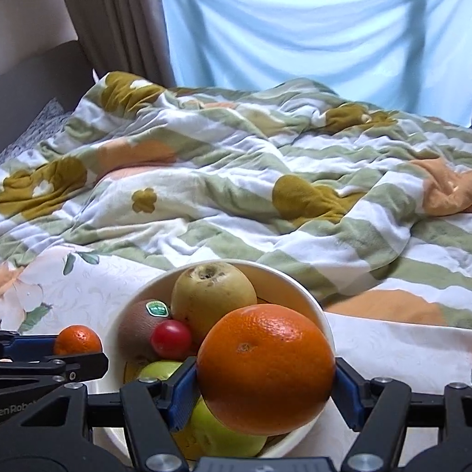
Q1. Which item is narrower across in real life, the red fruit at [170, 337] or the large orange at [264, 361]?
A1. red fruit

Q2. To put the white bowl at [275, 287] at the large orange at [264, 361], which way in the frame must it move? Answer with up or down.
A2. down

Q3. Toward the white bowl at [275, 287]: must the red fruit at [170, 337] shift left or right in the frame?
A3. right

